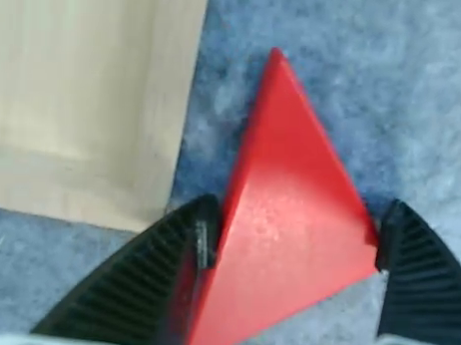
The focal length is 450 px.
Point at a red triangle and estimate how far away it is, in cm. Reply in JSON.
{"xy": [299, 235], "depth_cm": 11.3}
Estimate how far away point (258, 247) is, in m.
0.114
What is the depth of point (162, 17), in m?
0.095
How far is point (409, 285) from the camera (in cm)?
9.0
